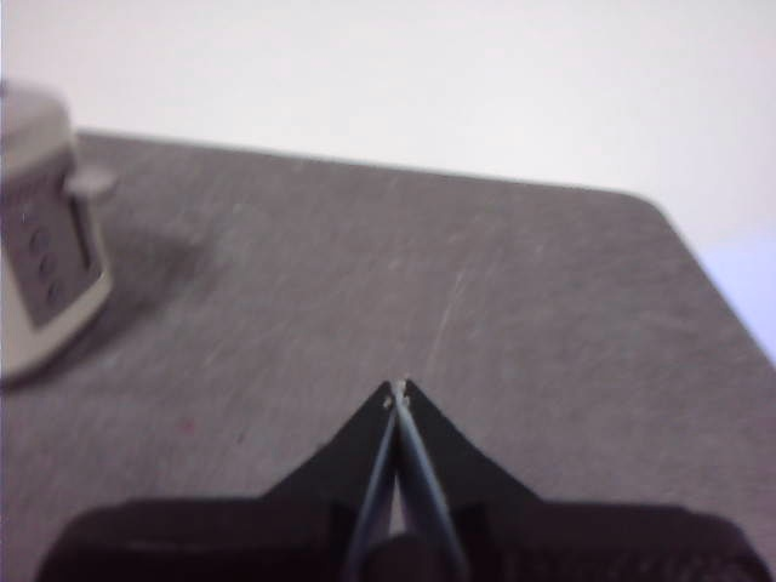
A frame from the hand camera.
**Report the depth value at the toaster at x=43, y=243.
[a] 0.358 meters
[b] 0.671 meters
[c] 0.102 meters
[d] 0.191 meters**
a

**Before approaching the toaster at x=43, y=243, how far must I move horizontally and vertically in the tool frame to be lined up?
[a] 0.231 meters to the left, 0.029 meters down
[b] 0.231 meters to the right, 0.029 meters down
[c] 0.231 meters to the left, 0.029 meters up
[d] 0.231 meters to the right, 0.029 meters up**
a

